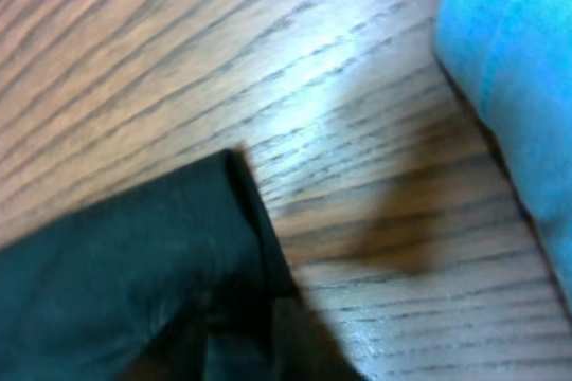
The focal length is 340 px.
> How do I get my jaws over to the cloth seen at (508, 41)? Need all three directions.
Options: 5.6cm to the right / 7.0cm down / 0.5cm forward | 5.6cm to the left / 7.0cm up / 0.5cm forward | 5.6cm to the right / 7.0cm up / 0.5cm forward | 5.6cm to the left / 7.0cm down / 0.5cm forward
5.6cm to the right / 7.0cm up / 0.5cm forward
